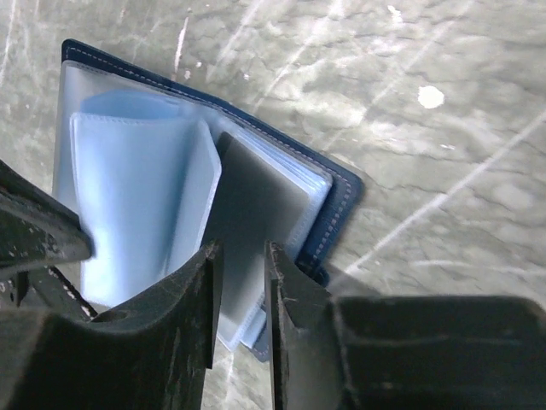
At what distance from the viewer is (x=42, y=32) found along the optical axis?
242mm

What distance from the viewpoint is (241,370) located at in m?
0.199

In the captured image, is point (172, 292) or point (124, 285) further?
point (124, 285)

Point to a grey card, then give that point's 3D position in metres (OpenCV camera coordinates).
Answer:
[256,206], at (-0.007, 0.001, 0.162)

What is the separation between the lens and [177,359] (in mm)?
76

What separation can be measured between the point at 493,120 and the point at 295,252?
0.275 ft

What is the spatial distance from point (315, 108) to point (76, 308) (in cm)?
26.0

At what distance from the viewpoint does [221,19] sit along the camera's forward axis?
0.528 feet

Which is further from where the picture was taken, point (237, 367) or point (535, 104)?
point (237, 367)

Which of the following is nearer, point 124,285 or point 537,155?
point 537,155

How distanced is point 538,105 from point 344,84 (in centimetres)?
6.0

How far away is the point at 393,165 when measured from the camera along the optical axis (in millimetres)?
133

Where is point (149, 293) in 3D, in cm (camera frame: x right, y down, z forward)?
(-3.2, 2.3, 9.3)

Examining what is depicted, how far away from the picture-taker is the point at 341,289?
0.509 feet

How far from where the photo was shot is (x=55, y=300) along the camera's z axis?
0.309 m

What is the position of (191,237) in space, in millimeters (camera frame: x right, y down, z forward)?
(-39, 15, 174)

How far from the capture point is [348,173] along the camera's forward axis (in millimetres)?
142

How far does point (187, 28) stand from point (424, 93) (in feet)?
0.371
